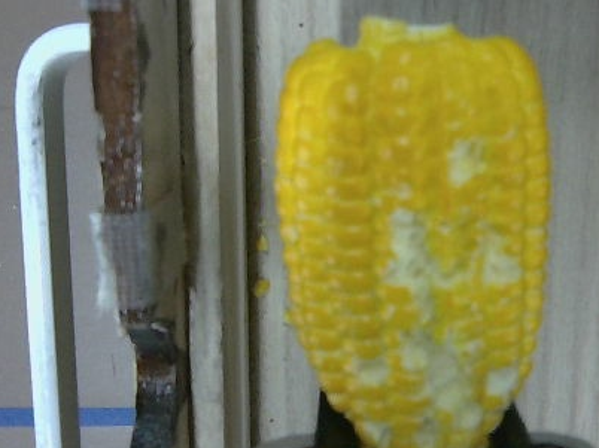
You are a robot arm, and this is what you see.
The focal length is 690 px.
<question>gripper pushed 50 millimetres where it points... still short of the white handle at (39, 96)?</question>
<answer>No.</answer>
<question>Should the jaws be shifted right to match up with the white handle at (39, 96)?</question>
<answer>No.</answer>
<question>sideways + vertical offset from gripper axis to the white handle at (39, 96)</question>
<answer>Left: 93 millimetres, then up: 71 millimetres.</answer>
